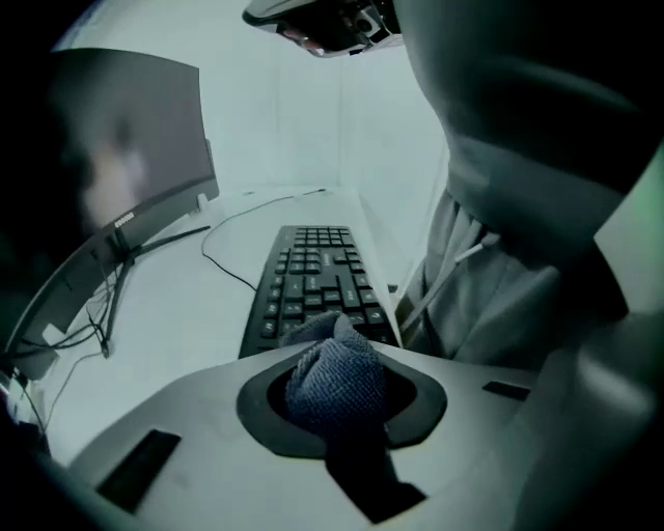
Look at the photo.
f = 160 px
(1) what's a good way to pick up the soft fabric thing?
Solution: pinch a raised fold and lift gently
(2) What distance separates the keyboard near (316,272) from the camera (cm)? Round it.
Solution: 19 centimetres
(3) Estimate the real-world distance between point (296,283) and point (202,309). Give it in cm. Round it.
Solution: 13 centimetres
(4) Kindly provide the distance between point (271,341) and the keyboard near (316,272). Give it in cm. Round it.
Solution: 9 centimetres
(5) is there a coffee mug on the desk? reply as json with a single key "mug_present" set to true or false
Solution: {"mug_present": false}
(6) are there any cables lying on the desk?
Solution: yes, there are
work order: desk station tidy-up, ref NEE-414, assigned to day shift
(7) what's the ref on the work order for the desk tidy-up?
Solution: NEE-414
(8) Are the camera and point (220,222) less than 15 centimetres apart? Return a boolean.
Solution: False
